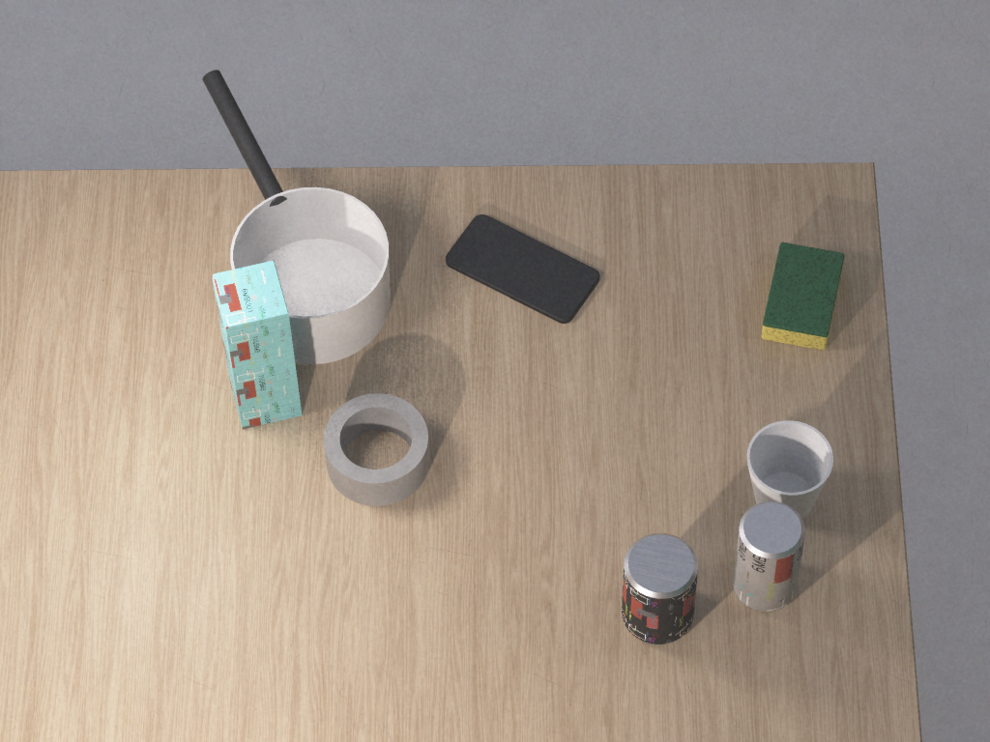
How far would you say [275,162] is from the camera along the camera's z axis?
13.923 ft

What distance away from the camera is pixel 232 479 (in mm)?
3225

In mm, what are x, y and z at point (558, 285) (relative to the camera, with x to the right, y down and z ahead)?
(69, -94, 3339)

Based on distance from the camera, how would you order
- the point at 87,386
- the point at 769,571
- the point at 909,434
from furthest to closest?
the point at 909,434 → the point at 87,386 → the point at 769,571

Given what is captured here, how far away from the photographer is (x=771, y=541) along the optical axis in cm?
303.8

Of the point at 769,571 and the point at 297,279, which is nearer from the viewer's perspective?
the point at 769,571

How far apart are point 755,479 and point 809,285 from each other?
0.283 meters

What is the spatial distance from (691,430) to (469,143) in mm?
1105

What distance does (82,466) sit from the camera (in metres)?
3.236

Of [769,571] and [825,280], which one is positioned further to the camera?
[825,280]

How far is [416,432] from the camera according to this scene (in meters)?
3.197

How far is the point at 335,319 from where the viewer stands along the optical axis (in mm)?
3229

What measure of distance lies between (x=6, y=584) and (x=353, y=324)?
0.457 metres

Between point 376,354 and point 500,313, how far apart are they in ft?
0.471

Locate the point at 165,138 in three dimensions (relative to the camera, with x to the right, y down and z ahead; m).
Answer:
(-0.461, -0.325, 4.268)

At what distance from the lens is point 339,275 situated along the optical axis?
3.355 metres

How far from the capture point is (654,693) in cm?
308.7
